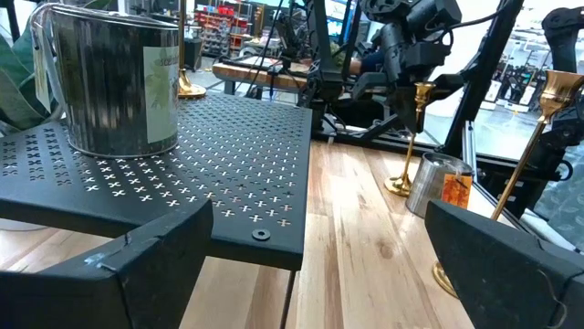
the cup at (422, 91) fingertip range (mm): 450
